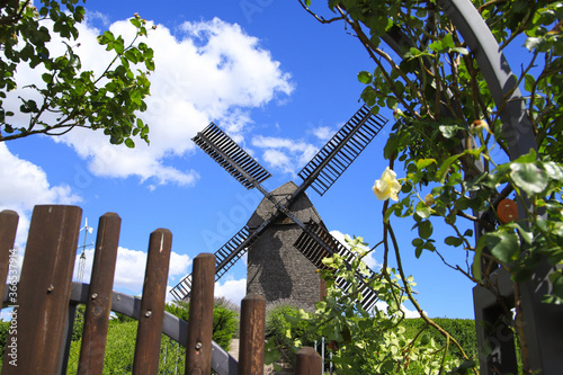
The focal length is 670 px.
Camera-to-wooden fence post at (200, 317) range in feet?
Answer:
11.8
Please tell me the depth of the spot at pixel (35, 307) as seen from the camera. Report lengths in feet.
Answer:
12.1
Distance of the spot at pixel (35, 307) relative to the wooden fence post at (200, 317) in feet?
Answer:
3.0
